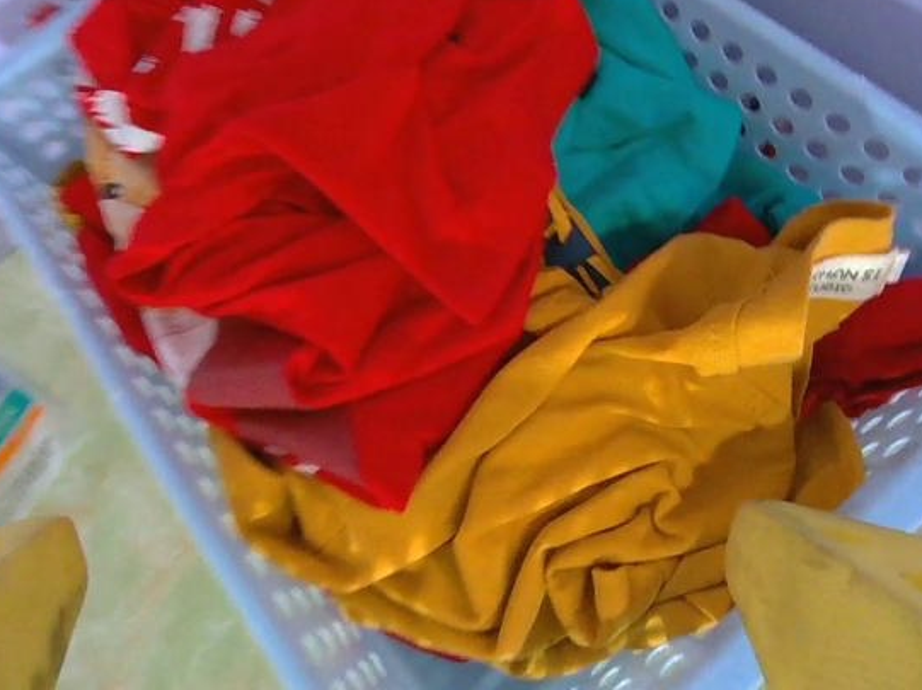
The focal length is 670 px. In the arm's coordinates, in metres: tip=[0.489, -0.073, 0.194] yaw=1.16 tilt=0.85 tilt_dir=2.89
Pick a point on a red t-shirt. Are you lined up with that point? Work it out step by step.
Red t-shirt: pixel (355, 162)
Spot straight below the gripper: (476, 554)
Error right in the image ≈ -0.023 m
Error up in the image ≈ 0.108 m
Image right, in the arm's axes = (cos(yaw), sin(yaw)) = (cos(1.16), sin(1.16)) = (0.399, 0.917)
Image up, in the arm's axes = (-sin(yaw), cos(yaw)) = (-0.917, 0.399)
Move = error right × image right + error up × image up = -0.023 × (0.399, 0.917) + 0.108 × (-0.917, 0.399) = (-0.108, 0.022) m
New position = tip + move = (0.489, -0.073) + (-0.108, 0.022) = (0.381, -0.051) m
Length of the move = √((-0.108)² + 0.022²) = 0.110 m
Lined up (within 0.02 m)? 0.110 ≥ 0.02, so no
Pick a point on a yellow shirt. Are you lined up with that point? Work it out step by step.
Yellow shirt: pixel (609, 454)
Spot straight below the gripper: (476, 554)
Error right in the image ≈ 0.044 m
Error up in the image ≈ 0.028 m
Image right, in the arm's axes = (cos(yaw), sin(yaw)) = (cos(1.16), sin(1.16)) = (0.399, 0.917)
Image up, in the arm's axes = (-sin(yaw), cos(yaw)) = (-0.917, 0.399)
Move = error right × image right + error up × image up = 0.044 × (0.399, 0.917) + 0.028 × (-0.917, 0.399) = (-0.008, 0.052) m
New position = tip + move = (0.489, -0.073) + (-0.008, 0.052) = (0.481, -0.021) m
Length of the move = √((-0.008)² + 0.052²) = 0.053 m
Lined up (within 0.02 m)? 0.053 ≥ 0.02, so no
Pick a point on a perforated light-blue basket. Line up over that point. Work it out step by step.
Perforated light-blue basket: pixel (796, 62)
Spot straight below the gripper: (476, 554)
Error right in the image ≈ 0.122 m
Error up in the image ≈ 0.151 m
Image right, in the arm's axes = (cos(yaw), sin(yaw)) = (cos(1.16), sin(1.16)) = (0.399, 0.917)
Image up, in the arm's axes = (-sin(yaw), cos(yaw)) = (-0.917, 0.399)
Move = error right × image right + error up × image up = 0.122 × (0.399, 0.917) + 0.151 × (-0.917, 0.399) = (-0.090, 0.172) m
New position = tip + move = (0.489, -0.073) + (-0.090, 0.172) = (0.399, 0.099) m
Length of the move = √((-0.090)² + 0.172²) = 0.194 m
Already lined up (within 0.02 m)? 0.194 ≥ 0.02, so no
